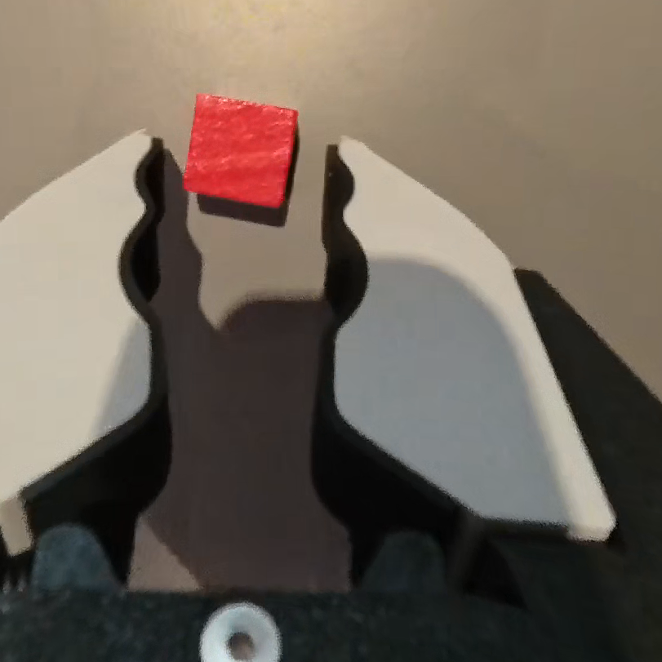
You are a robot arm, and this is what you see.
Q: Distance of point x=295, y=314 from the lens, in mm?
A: 155 millimetres.
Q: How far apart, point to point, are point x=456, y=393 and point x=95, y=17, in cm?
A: 11.5 centimetres.
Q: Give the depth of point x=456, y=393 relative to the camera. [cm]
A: 8.0 centimetres.
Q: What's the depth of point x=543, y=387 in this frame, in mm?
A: 82 millimetres.
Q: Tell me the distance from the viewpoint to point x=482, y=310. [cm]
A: 9.0 centimetres.
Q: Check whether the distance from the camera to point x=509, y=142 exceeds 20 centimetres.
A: No.
